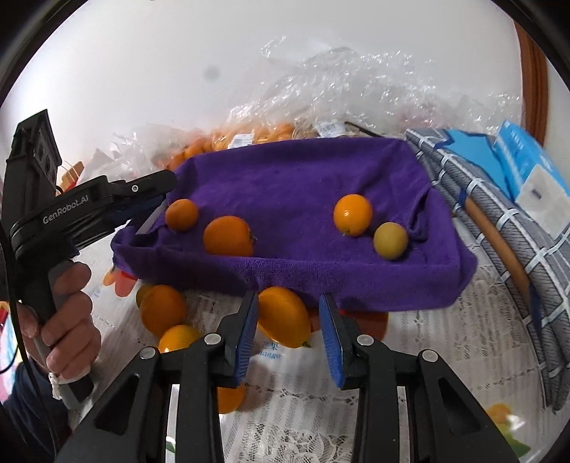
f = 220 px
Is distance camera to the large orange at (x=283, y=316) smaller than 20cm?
yes

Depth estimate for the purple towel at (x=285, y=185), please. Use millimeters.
257mm

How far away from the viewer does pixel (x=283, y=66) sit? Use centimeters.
32.2cm

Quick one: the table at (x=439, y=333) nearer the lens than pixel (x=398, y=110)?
yes

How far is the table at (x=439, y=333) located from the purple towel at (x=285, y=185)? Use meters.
0.221m

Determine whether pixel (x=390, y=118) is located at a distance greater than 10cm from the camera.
yes

